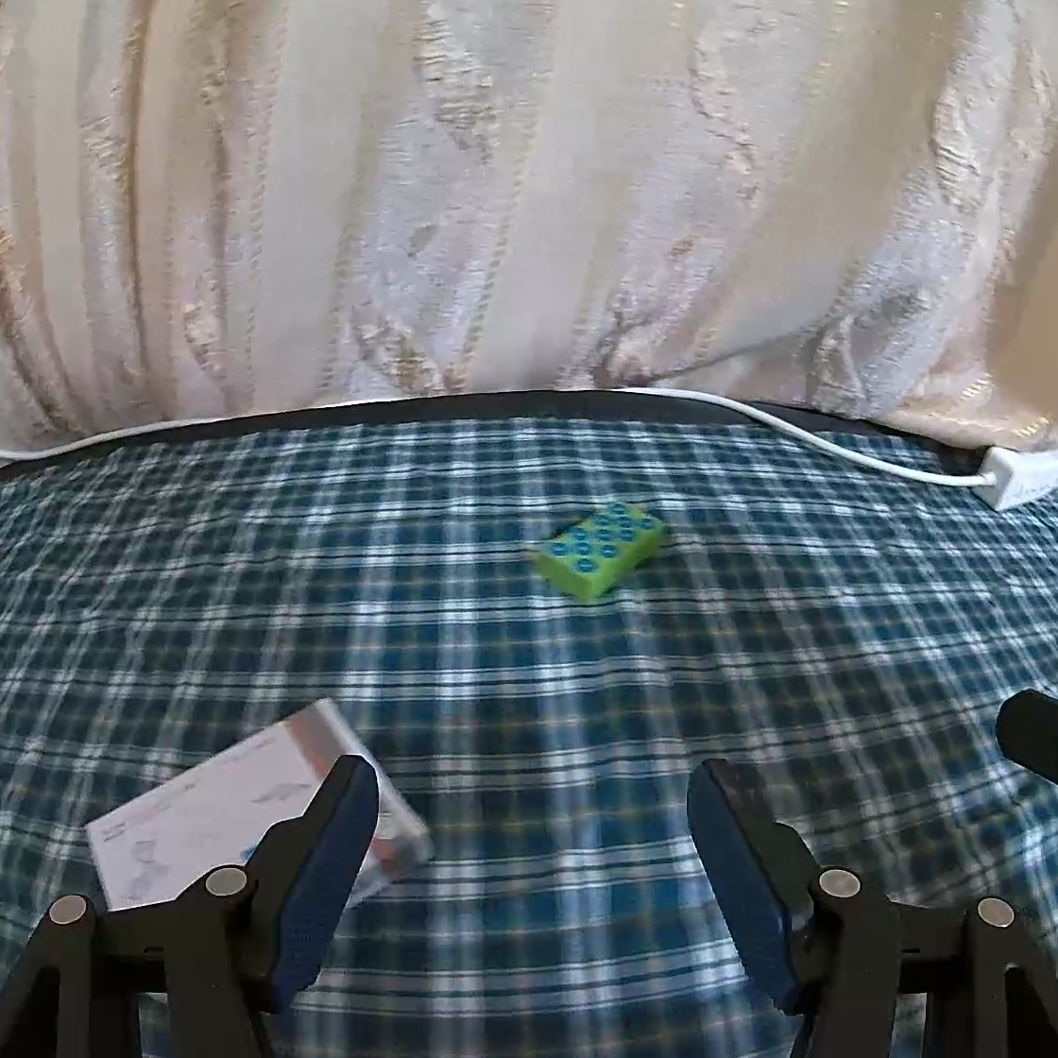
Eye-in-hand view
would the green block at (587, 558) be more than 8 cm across no
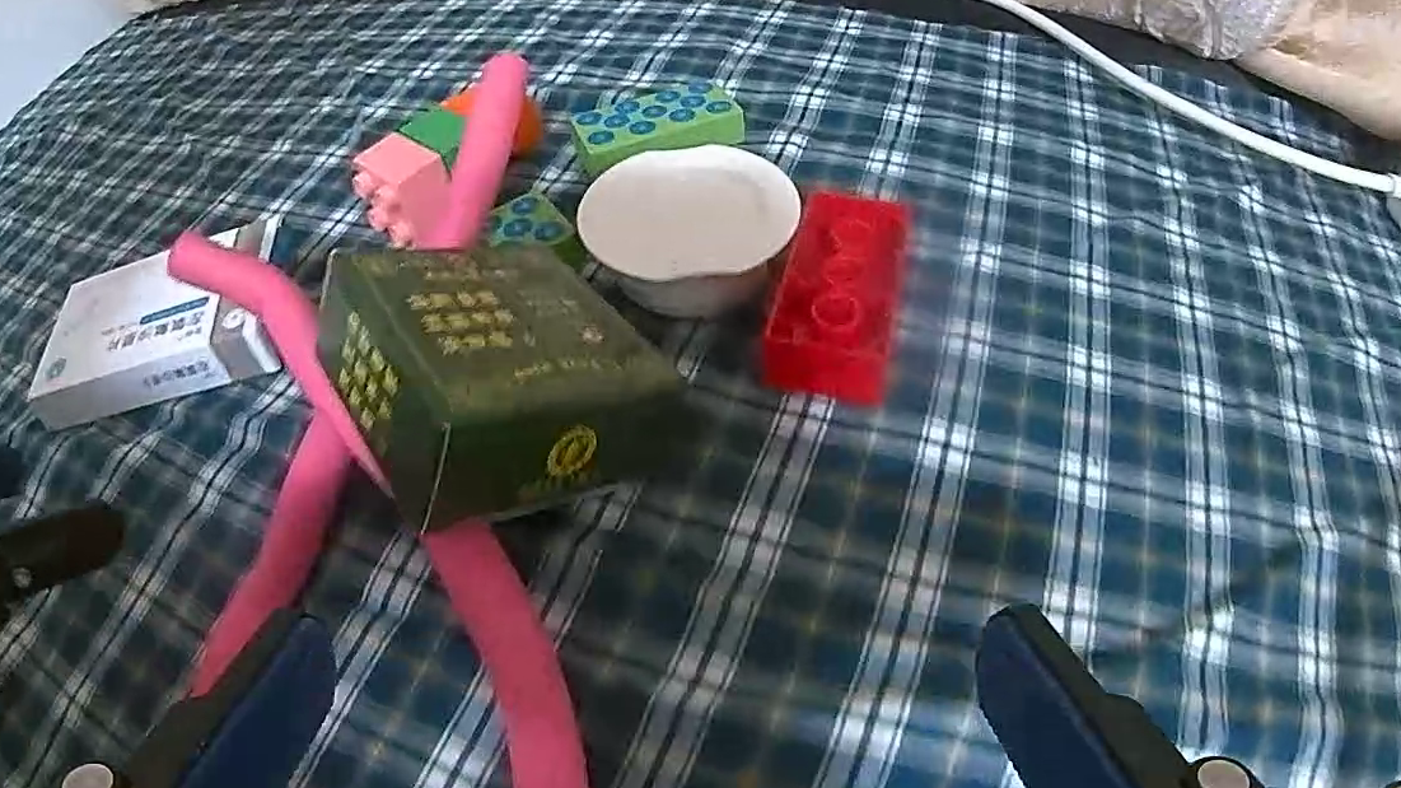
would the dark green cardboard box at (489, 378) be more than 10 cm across no
